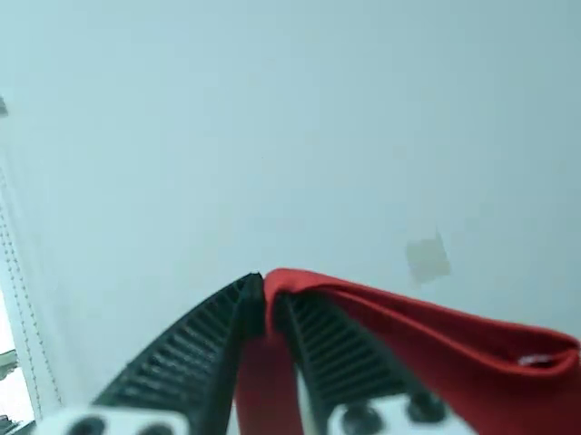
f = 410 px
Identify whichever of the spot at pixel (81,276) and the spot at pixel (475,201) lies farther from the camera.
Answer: Probably the spot at pixel (475,201).
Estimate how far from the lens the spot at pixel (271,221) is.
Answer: Roughly 54.4 cm from the viewpoint.
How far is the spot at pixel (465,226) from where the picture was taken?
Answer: Its depth is about 57.1 cm.
